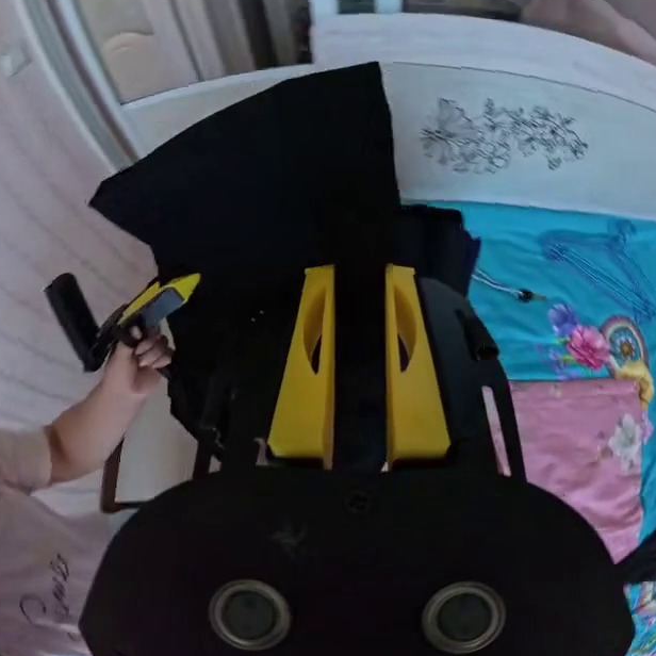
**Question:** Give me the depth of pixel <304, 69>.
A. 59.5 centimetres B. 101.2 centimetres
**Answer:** A

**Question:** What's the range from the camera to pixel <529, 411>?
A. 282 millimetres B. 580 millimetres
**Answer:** B

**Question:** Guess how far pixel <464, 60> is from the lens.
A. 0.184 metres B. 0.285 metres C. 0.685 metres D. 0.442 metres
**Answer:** D

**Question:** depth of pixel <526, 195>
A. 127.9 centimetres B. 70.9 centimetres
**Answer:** B

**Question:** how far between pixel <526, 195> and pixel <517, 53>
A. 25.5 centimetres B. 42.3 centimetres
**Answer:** B

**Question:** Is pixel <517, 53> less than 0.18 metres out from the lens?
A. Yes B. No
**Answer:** B

